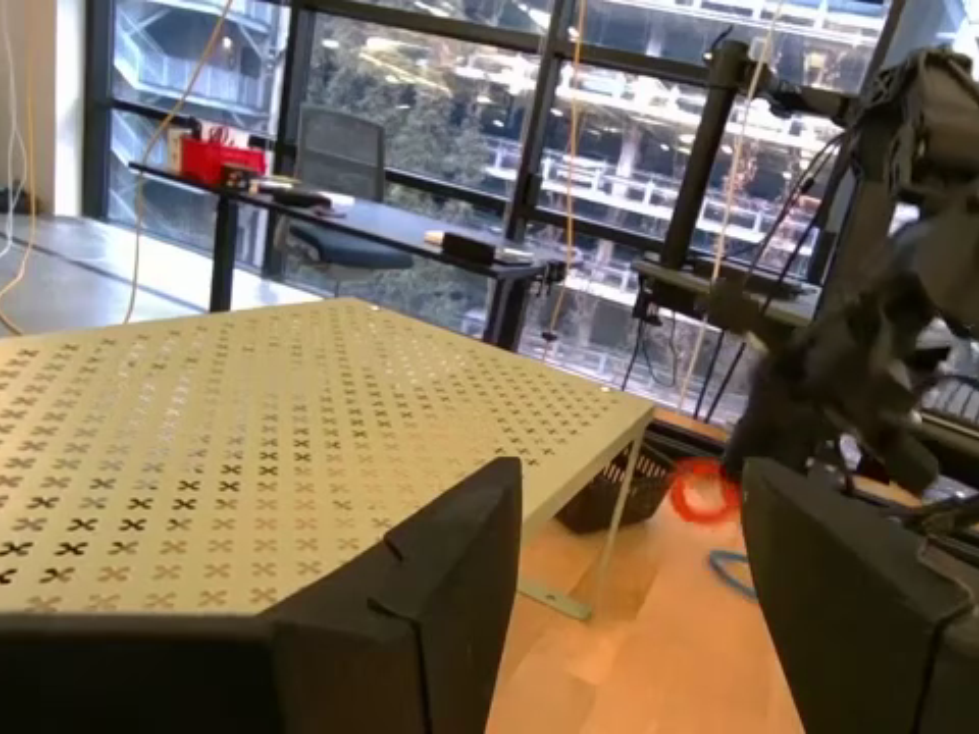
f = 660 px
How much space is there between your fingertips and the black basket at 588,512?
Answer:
440 mm.
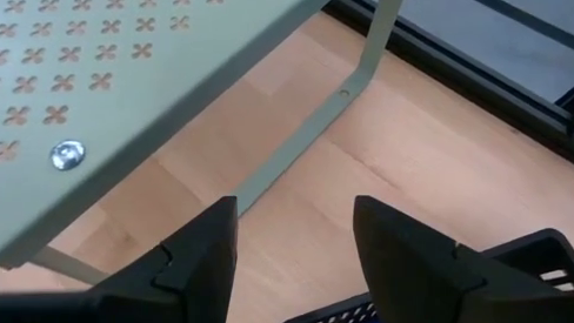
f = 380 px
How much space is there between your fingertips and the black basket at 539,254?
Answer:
167 mm.
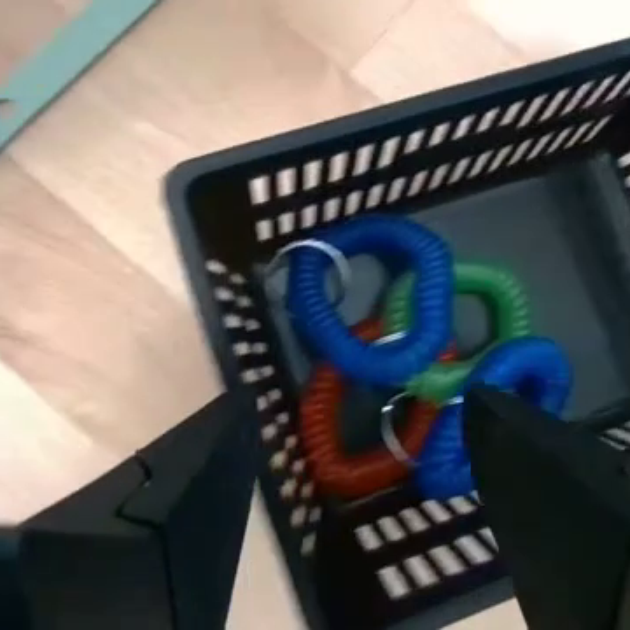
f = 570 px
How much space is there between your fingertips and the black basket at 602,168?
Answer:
136 mm.
